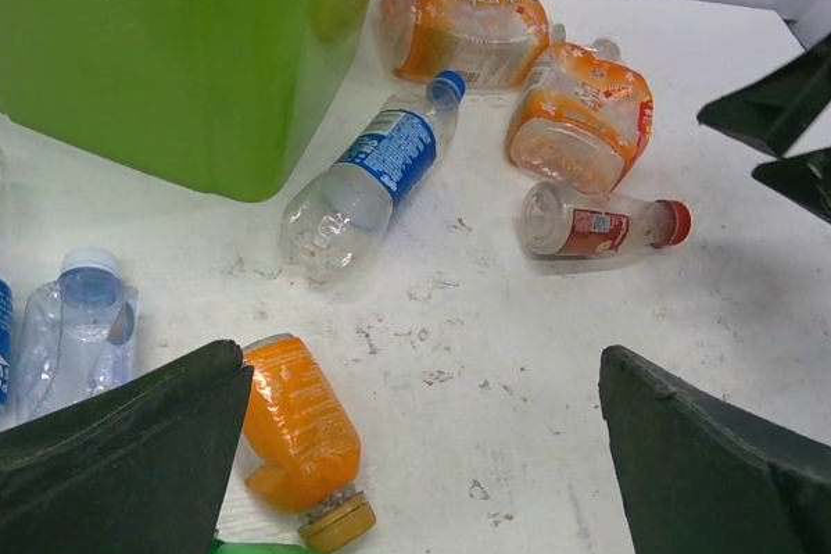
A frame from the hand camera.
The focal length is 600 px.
Question: How much left-right adjustment before the fingers are lined up with the orange bottle seen at x=298, y=428?
Options: 0.070m right | 0.070m left
Answer: 0.070m left

Question: How far should I advance the hand so its fingertips are level with the orange bottle seen at x=298, y=428?
Options: 0.131m | 0.195m | 0.059m | 0.088m
Answer: 0.059m

